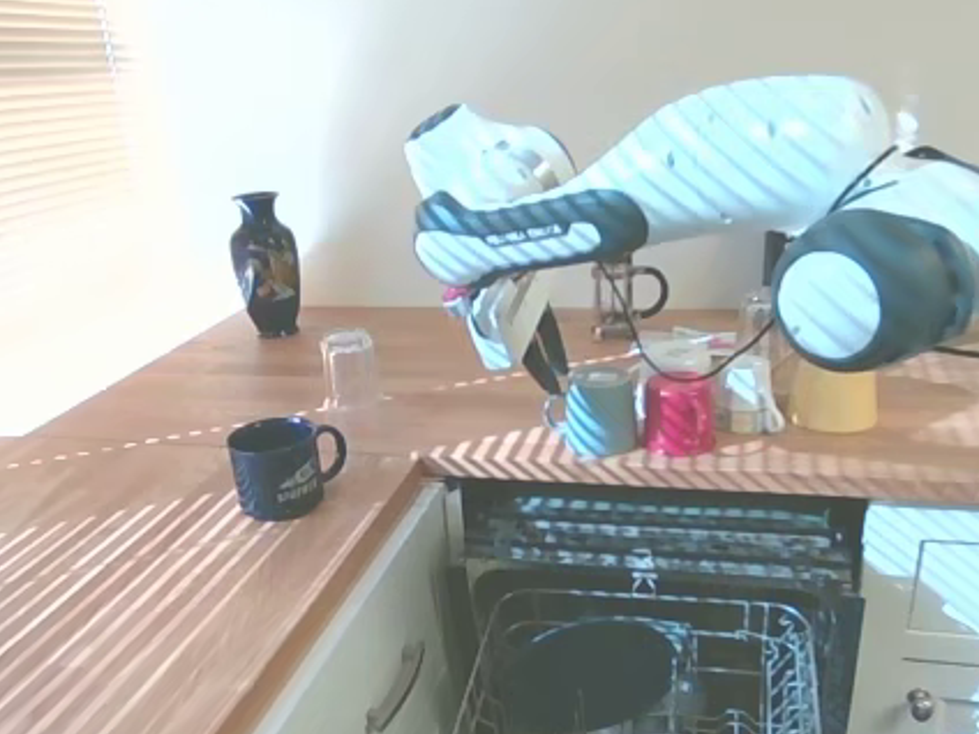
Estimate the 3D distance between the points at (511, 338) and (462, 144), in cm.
20.9
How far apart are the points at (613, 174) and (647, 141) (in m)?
0.034
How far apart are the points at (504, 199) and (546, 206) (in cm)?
10.7
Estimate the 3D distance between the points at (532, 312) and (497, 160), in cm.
21.8
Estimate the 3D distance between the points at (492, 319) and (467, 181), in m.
0.165
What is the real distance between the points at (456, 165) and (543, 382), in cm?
29.5
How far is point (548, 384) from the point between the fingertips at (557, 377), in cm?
2.4
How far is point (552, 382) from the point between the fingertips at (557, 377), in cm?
2.6
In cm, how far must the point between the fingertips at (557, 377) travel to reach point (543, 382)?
2.7
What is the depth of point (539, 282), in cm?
105.2
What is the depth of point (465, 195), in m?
0.829
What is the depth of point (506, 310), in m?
0.988
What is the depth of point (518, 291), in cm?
101.3
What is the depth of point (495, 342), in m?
0.969
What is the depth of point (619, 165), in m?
0.702
